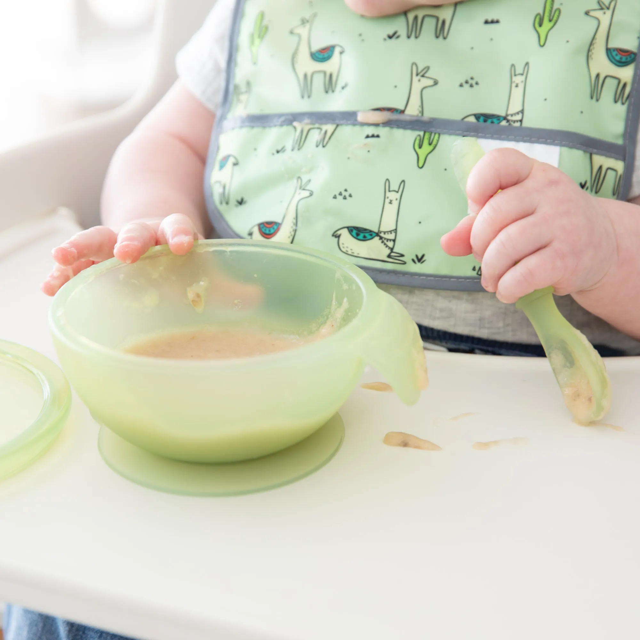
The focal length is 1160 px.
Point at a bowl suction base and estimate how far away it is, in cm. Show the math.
Pixel: (222, 473)
Edge pixels: (113, 469), (336, 452)
Span in the image = sqrt((336 - 113)**2 + (469 - 452)**2) = 224 px
Actual span ~ 8.2 cm
Depth = focal length * actual span / span in the image = 1160 * 8.2 / 224 = 42.5 cm
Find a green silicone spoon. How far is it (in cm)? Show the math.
Pixel: (553, 327)
Edge pixels: (457, 141), (601, 418)
Span in the image = sqrt((601 - 457)**2 + (418 - 141)**2) = 312 px
Actual span ~ 12.7 cm
Depth = focal length * actual span / span in the image = 1160 * 12.7 / 312 = 47.2 cm
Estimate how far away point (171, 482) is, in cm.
41.8
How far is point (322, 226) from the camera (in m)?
0.58
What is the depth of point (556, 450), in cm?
44.7
